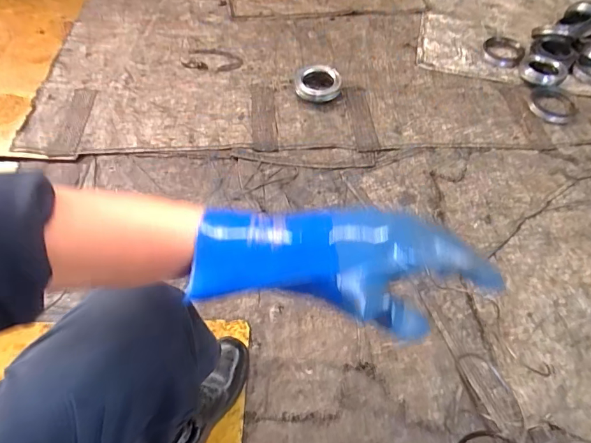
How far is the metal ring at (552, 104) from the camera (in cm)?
133.4
